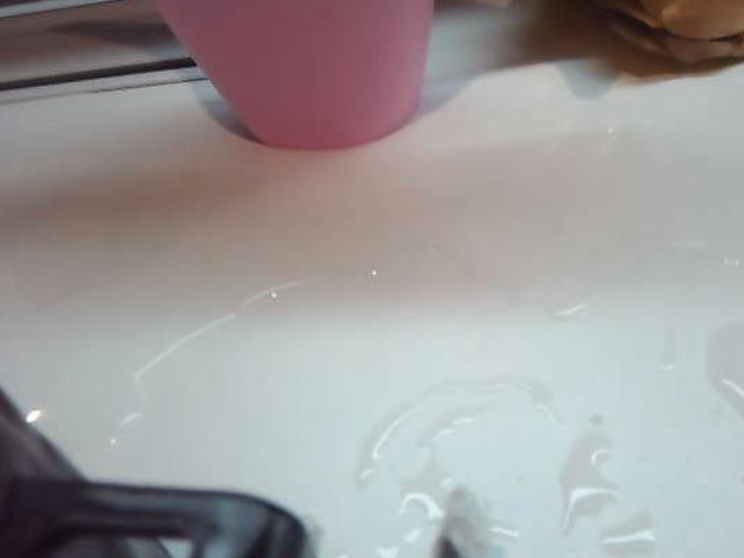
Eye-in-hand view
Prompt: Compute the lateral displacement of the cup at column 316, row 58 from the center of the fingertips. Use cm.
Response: Something like 3.6 centimetres left.

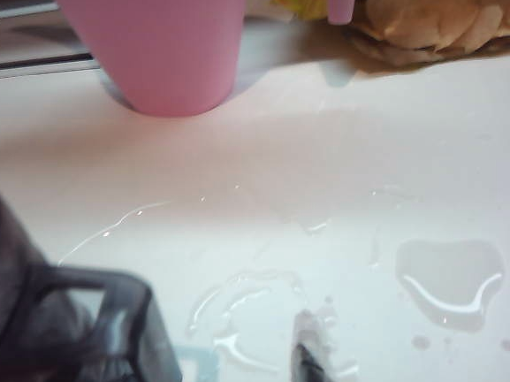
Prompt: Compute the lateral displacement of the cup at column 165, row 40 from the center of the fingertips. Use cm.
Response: Something like 3.3 centimetres left.

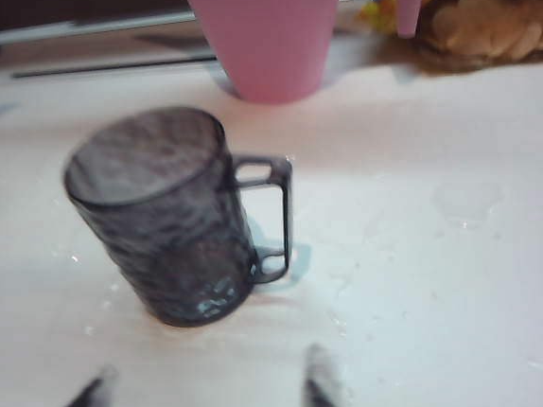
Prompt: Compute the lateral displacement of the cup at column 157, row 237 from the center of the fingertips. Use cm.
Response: Something like 3.1 centimetres left.

